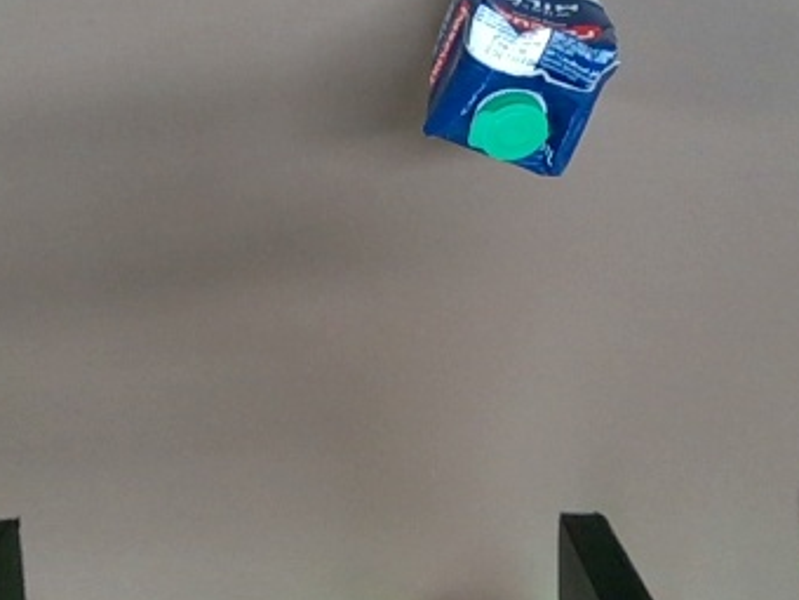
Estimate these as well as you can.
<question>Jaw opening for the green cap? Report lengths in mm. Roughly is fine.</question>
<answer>34 mm</answer>
